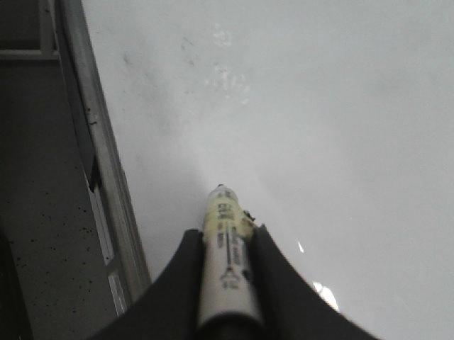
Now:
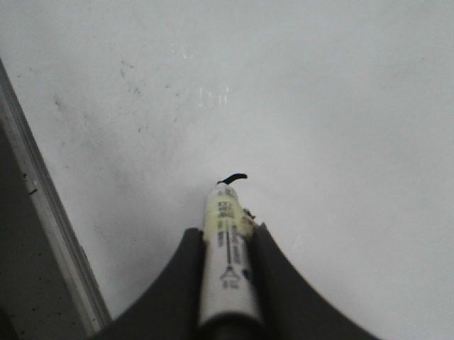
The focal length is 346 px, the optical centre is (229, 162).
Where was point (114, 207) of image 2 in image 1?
[155, 147]
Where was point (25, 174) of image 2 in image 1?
[89, 109]
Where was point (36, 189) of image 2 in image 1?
[96, 122]
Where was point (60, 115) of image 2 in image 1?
[126, 69]
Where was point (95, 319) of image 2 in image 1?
[124, 225]
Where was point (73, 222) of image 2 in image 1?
[120, 152]
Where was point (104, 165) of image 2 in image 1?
[153, 114]
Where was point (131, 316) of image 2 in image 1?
on the gripper
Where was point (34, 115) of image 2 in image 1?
[104, 65]
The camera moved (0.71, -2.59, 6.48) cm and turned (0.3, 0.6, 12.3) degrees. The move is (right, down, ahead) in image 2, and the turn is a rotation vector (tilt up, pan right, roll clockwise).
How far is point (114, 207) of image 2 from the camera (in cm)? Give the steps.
In image 1: (155, 147)
Lens distortion: small
With the camera's turn undone = (155, 147) rotated by (-0.3, -0.6, -12.3) degrees = (150, 165)
Parallax in y = 165 - 207 = -42 px
Pixels from centre = 165 - 162 = 3 px
Depth = (focal length * move down - pixels from centre * move ahead) / parallax = (346 * (-2.59) - 3 * 6.48) / (-42) = (-896.14 - 19.44) / (-42) = -915.58 / (-42) = 21.8 cm
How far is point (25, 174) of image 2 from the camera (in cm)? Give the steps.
In image 1: (89, 109)
Lens distortion: small
With the camera's turn undone = (89, 109) rotated by (-0.3, -0.6, -12.3) degrees = (77, 142)
Parallax in x = 77 - 25 = 52 px
Pixels from centre = 77 - 229 = -152 px
Depth = (focal length * move right - pixels from centre * move ahead) / parallax = (346 * 0.71 - (-152) * 6.48) / 52 = (245.66 - (-984.96)) / 52 = 1230.62 / 52 = 23.7 cm
